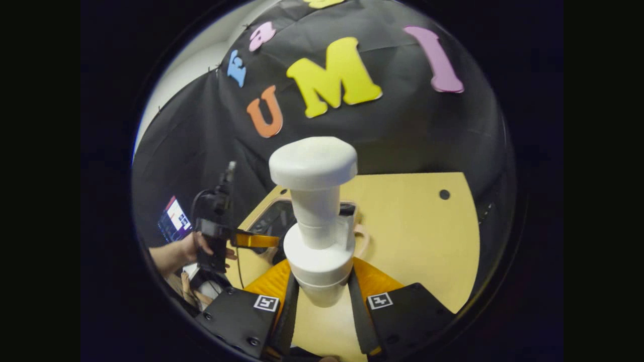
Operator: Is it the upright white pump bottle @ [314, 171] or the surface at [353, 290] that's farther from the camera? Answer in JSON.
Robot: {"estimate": "surface at [353, 290]"}
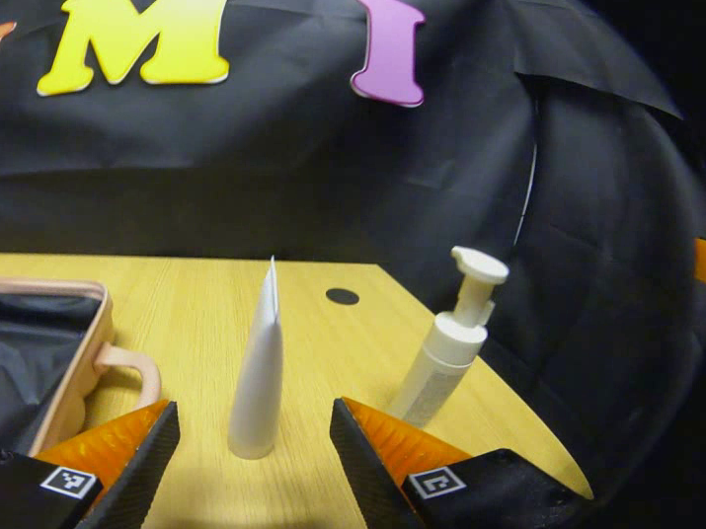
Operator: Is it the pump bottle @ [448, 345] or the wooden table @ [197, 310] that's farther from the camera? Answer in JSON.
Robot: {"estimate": "wooden table"}
